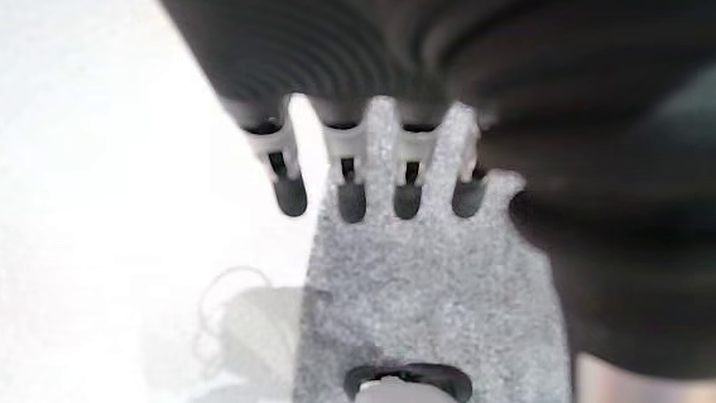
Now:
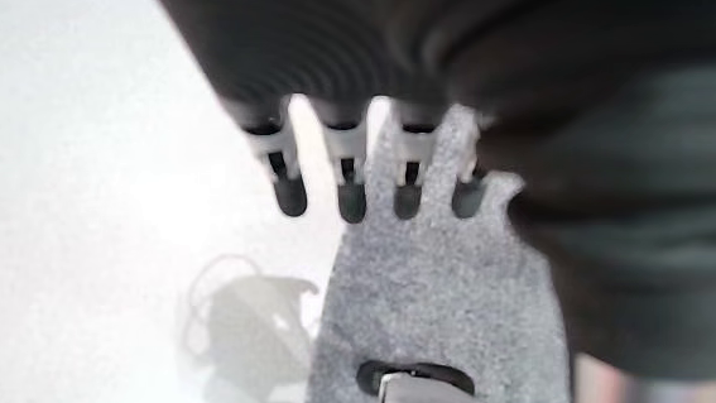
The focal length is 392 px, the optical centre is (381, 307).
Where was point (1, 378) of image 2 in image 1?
out of view
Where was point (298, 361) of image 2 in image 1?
[279, 376]
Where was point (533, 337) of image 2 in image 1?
[528, 325]
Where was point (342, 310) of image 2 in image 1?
[321, 315]
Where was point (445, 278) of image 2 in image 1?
[427, 271]
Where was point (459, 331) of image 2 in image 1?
[448, 326]
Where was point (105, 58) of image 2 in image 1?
[41, 74]
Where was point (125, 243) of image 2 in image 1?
[79, 267]
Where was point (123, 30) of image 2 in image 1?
[57, 43]
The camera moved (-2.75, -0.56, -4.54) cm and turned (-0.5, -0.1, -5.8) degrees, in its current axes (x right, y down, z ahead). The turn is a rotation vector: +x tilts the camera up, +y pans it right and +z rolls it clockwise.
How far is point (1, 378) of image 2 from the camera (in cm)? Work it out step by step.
In image 1: out of view, so can't triangulate
Depth by eye ≈ 57.6 cm
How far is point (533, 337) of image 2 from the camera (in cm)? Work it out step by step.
In image 1: (528, 325)
Lens distortion: small
Without the rotation = (528, 325) rotated by (0.5, 0.1, 5.8) degrees = (526, 336)
Shift in x = 526 - 533 = -7 px, too small to triangulate
Depth by eye ≈ 69.2 cm
